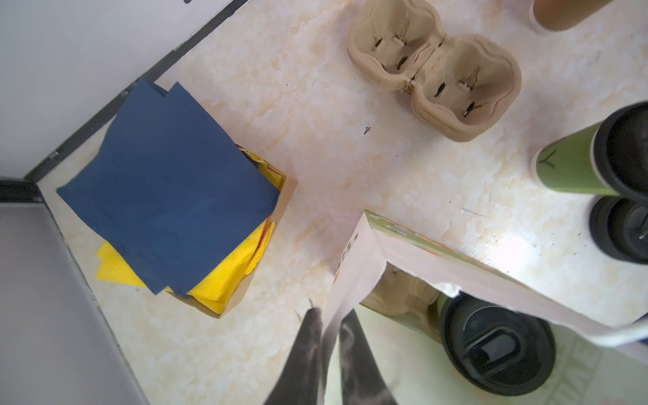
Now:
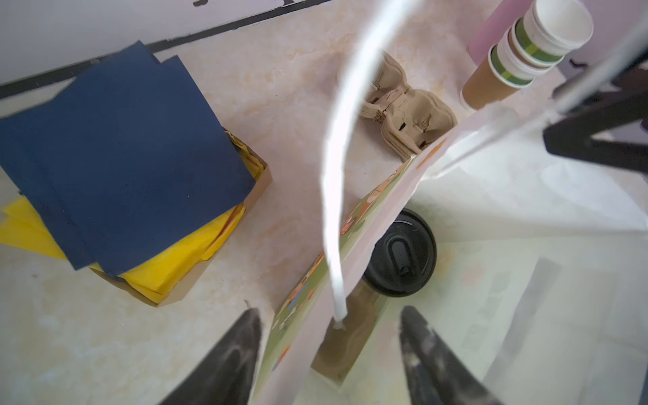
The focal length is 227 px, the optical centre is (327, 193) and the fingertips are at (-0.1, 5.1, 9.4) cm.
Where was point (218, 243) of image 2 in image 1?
[258, 255]
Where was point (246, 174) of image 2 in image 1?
[269, 186]
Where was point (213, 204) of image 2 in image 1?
[245, 221]
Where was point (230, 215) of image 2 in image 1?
[263, 228]
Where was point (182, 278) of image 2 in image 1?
[236, 288]
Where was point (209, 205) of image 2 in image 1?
[242, 223]
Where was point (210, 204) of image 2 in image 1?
[243, 222]
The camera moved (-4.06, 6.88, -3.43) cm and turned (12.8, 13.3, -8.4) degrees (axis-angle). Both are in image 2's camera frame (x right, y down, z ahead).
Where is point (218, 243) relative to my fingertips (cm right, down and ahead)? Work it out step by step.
Match in image 1: (258, 255)
Lens distortion: small
Corrected for the turn = (258, 255) rotated by (-12.8, -13.3, 8.4) degrees = (170, 308)
Parallax in y = 308 - 243 = 65 px
Pixels from centre = 308 - 193 = 115 px
Depth = (focal length * move down - pixels from centre * move ahead) / parallax = (227 * 6.88 - 115 * (-3.43)) / 65 = (1561.76 - (-394.45)) / 65 = 1956.21 / 65 = 30.1 cm
Right of the camera ~ -14.4 cm
Down from the camera ~ 6.2 cm
From the fingertips = (right, down, depth) - fingertips = (-14.4, 6.2, 30.1) - (-0.1, 5.1, 9.4) = (-14.3, 1.1, 20.7) cm
Between the fingers? no
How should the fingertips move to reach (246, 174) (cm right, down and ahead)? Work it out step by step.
Match in image 1: (269, 186)
Lens distortion: small
Corrected for the turn = (269, 186) rotated by (-12.8, -13.3, 8.4) degrees = (205, 225)
Parallax in y = 225 - 174 = 51 px
Pixels from centre = 225 - 193 = 32 px
Depth = (focal length * move down - pixels from centre * move ahead) / parallax = (227 * 6.88 - 32 * (-3.43)) / 51 = (1561.76 - (-109.76)) / 51 = 1671.52 / 51 = 32.8 cm
Right of the camera ~ -11.7 cm
Down from the camera ~ -2.5 cm
From the fingertips = (right, down, depth) - fingertips = (-11.7, -2.5, 32.8) - (-0.1, 5.1, 9.4) = (-11.6, -7.6, 23.4) cm
Between the fingers? no
